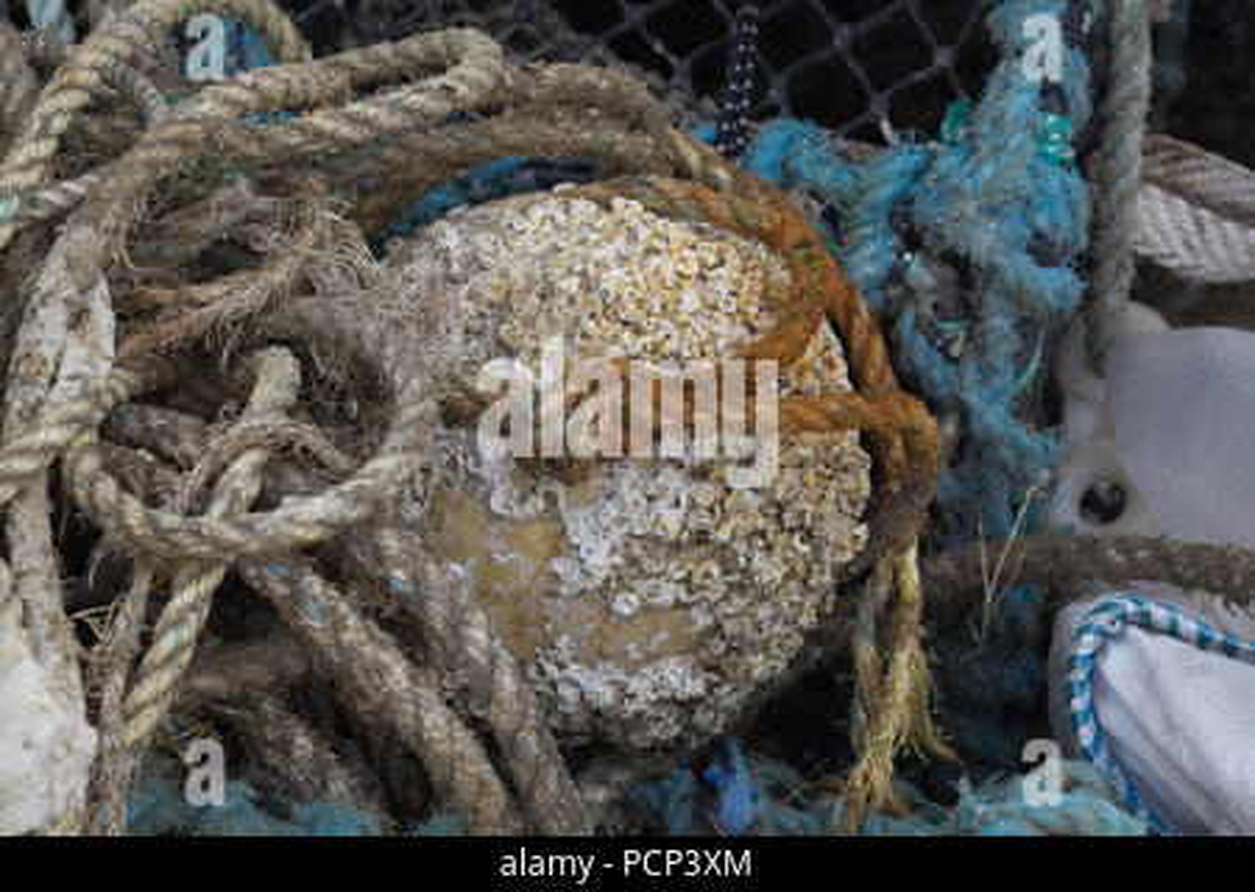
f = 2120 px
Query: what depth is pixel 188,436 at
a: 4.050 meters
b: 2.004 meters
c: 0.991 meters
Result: c
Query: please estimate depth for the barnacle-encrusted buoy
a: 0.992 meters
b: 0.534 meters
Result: a
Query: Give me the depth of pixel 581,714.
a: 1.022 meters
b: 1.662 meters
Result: a
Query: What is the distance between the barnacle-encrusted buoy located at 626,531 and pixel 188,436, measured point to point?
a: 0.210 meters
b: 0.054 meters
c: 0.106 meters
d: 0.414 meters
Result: a
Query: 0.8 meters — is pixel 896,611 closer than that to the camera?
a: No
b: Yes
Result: a
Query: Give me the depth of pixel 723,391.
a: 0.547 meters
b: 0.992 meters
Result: b
